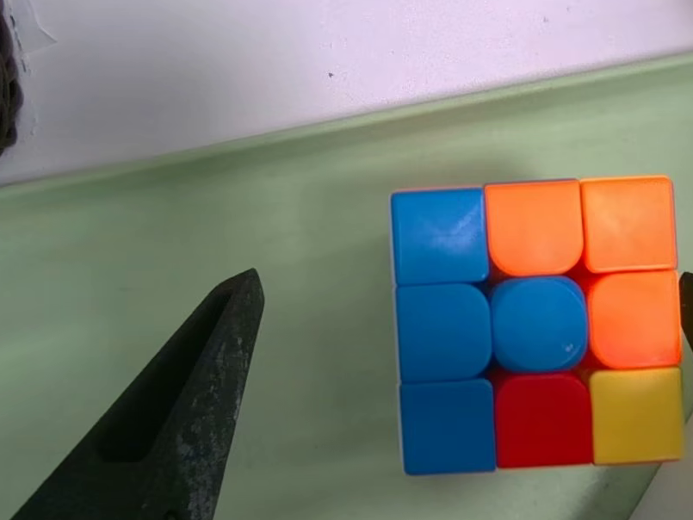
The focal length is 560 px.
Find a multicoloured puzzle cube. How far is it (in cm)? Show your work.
Position in the image: (537, 322)
Edges: (529, 181), (545, 465)
Size in the image = sqrt((545 - 529)**2 + (465 - 181)**2) = 284 px
Actual size ~ 5.5 cm
Distance = focal length * actual size / size in the image = 560 * 5.5 / 284 = 10.8 cm
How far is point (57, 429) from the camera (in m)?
0.164
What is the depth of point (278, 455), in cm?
16.5
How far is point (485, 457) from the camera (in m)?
0.107
